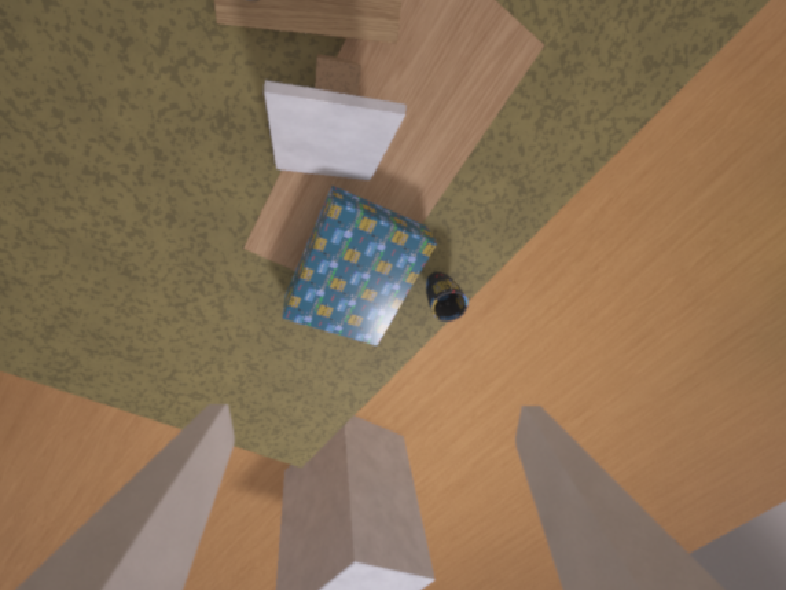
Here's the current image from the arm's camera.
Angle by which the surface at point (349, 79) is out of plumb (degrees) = 90 degrees
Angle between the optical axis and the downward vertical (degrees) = 34 degrees
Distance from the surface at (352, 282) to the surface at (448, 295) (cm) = 17.9 cm
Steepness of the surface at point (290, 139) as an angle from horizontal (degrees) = 55 degrees
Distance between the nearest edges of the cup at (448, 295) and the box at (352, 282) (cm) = 3.8 cm
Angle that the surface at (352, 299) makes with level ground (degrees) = 0 degrees
